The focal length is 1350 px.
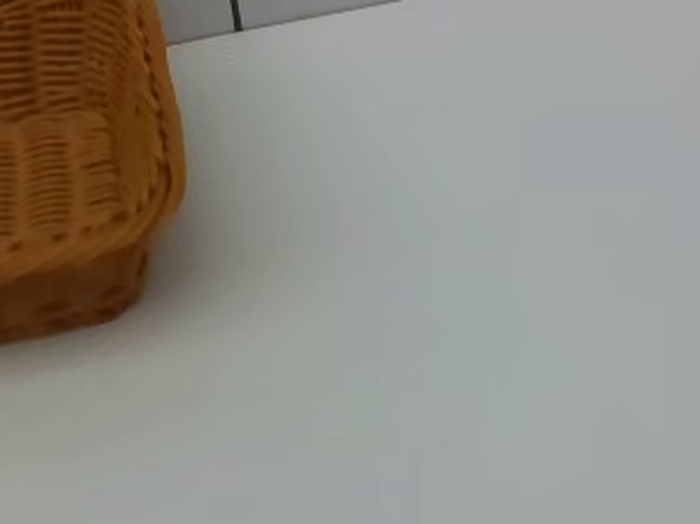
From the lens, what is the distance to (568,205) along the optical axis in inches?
22.79

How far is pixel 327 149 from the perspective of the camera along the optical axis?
0.62 metres

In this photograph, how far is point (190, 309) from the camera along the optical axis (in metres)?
0.55

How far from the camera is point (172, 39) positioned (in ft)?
2.28

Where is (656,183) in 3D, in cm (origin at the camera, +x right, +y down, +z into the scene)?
(12.6, -3.2, 58.5)

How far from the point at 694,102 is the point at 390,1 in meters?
0.17

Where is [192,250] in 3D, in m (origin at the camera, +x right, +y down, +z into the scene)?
(-0.067, -0.005, 0.575)

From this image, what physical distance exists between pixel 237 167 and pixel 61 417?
160 mm

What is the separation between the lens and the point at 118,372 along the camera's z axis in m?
0.53

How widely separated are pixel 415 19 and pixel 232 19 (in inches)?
3.60

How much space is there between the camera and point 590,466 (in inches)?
18.65

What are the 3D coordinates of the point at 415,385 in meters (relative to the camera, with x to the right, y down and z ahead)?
(0.024, 0.046, 0.507)

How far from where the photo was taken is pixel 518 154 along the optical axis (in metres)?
0.61

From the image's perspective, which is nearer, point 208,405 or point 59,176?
point 208,405

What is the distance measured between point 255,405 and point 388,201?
12.8 centimetres

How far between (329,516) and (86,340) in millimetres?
136

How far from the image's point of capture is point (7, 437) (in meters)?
0.50

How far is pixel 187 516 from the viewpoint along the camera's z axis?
0.47 m

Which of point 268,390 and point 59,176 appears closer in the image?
point 268,390

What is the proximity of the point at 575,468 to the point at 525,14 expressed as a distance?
28.9 centimetres
